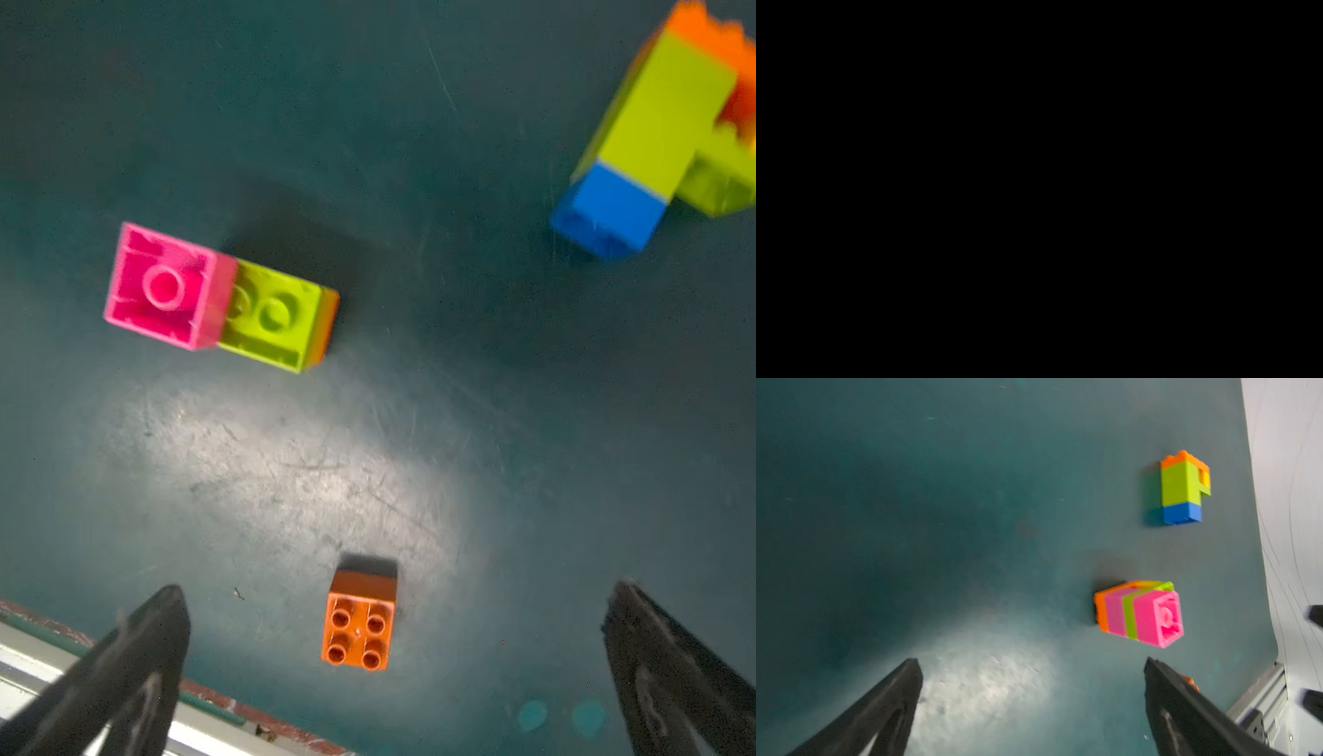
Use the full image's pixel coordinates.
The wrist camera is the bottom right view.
- EE-frame delta to the lime-and-blue build at pixel (1180, 487): Right 17.3 cm, then up 2.1 cm, then forward 21.1 cm.
